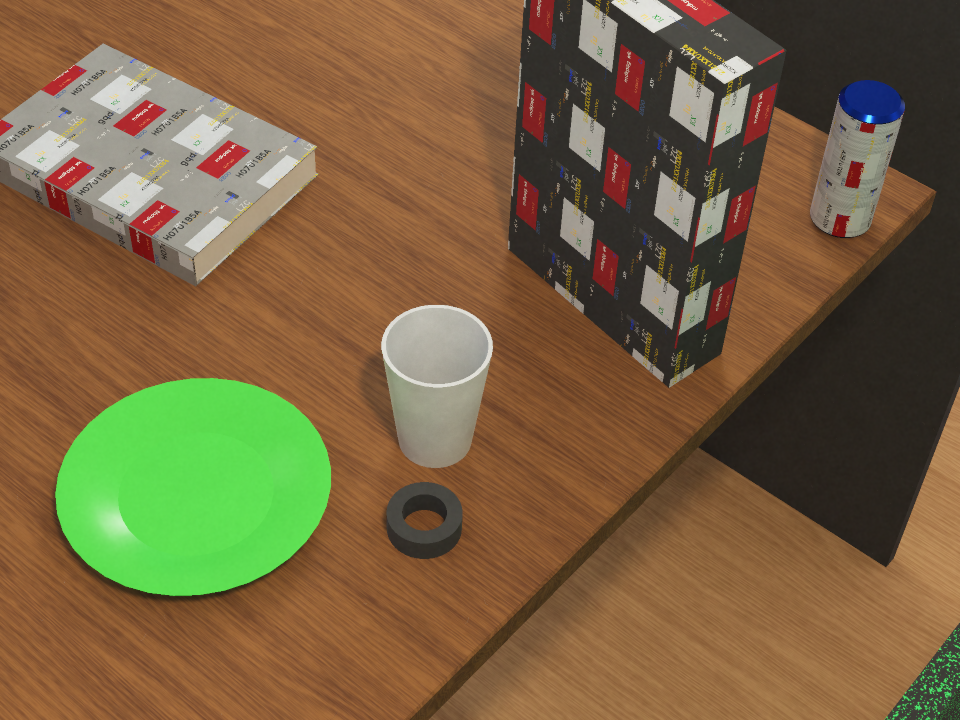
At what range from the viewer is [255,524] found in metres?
1.188

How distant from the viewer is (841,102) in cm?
132.5

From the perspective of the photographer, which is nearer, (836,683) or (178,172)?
(178,172)

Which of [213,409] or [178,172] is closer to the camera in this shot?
[213,409]

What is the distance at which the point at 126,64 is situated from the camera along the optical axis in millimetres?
1482

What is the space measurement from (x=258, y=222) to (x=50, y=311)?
188 millimetres

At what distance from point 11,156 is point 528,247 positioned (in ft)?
1.452

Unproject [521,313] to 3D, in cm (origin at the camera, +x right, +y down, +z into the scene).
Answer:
(3.4, -3.8, 134.0)

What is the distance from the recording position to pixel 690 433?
1.263 meters

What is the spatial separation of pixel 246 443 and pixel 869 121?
1.801ft

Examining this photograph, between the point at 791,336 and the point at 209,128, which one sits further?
the point at 209,128

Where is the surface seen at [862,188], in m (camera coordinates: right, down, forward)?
(0.315, -0.141, 1.363)

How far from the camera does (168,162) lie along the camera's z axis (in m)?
1.397

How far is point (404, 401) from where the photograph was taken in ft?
3.850

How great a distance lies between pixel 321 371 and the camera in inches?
50.84

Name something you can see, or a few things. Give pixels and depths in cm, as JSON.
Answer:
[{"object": "cup", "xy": [436, 358], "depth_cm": 122.8}, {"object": "can", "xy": [856, 158], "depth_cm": 134.1}]

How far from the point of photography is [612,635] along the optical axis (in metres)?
2.132

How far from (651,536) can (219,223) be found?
1052mm
